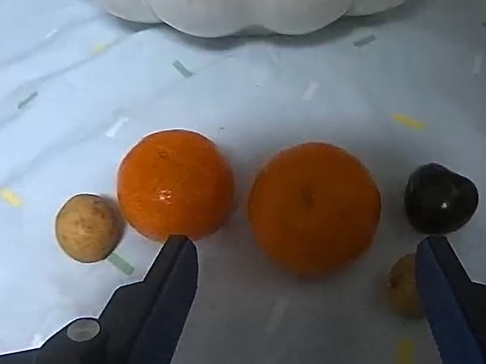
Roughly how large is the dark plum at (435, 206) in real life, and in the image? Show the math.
Actual size ≈ 2.7 cm
Edge pixels: (422, 233), (453, 171)
Size in the image = √((453 - 422)² + (233 - 171)²) = 69 px
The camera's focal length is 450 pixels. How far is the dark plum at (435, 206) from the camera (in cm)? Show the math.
Depth = focal length · actual size / size in the image = 450 · 2.7 / 69 = 17.6 cm
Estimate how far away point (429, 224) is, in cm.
16.5
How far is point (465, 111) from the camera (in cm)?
21.8
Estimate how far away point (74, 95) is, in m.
0.22
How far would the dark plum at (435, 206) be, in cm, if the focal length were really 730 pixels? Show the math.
Depth = focal length · actual size / size in the image = 730 · 2.7 / 69 = 28.6 cm
